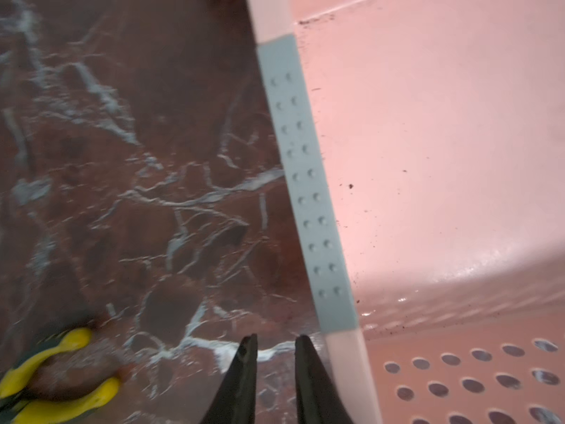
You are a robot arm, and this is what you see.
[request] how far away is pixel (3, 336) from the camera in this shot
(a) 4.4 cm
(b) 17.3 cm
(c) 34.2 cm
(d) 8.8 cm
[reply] (b) 17.3 cm
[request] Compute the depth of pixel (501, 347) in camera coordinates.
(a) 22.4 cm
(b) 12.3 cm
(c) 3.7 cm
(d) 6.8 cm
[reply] (b) 12.3 cm
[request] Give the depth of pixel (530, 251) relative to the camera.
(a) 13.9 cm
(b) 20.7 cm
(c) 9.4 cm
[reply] (a) 13.9 cm
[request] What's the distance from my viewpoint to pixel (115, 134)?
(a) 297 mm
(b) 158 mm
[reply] (b) 158 mm
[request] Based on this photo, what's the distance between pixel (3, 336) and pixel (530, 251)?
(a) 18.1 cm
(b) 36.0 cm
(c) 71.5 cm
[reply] (b) 36.0 cm
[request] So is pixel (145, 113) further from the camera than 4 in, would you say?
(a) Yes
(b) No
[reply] (a) Yes
